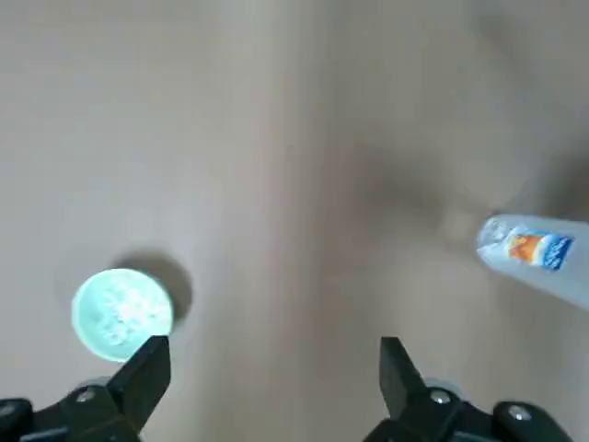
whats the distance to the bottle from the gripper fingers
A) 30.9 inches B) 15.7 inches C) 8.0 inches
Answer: B
